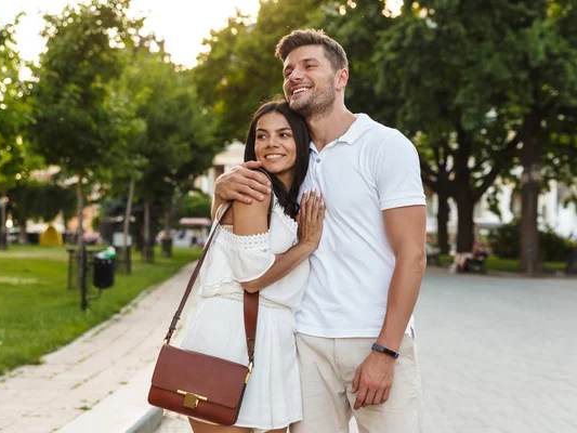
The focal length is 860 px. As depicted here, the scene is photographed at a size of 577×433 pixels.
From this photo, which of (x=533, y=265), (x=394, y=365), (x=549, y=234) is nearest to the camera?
(x=394, y=365)

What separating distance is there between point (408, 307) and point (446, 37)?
65.4ft

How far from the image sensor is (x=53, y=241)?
206 feet

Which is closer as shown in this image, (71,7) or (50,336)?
(50,336)

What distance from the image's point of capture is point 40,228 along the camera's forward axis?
78.9 metres

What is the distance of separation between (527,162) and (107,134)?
14.9m

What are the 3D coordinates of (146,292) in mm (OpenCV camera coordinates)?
(-2906, 1564, 17603)

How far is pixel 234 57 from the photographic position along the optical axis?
3106 centimetres

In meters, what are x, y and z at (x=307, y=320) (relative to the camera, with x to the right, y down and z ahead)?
(0.07, 0.37, 3.07)

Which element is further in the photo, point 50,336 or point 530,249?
point 530,249

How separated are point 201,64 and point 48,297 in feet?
59.3

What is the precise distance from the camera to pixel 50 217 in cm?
6051

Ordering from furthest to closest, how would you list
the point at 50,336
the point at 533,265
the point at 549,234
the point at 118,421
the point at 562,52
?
1. the point at 549,234
2. the point at 533,265
3. the point at 562,52
4. the point at 50,336
5. the point at 118,421

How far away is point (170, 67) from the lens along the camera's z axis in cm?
2869

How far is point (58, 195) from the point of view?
60854 mm

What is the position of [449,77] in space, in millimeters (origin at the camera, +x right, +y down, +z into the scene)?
(4381, -3778, 23262)

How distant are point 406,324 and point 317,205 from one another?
516mm

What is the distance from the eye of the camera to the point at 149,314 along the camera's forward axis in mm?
13370

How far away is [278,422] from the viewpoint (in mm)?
2969

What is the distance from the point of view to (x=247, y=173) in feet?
9.77

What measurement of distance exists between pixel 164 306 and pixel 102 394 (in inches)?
308

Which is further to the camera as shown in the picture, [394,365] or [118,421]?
[118,421]

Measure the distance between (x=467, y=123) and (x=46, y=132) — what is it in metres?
10.7
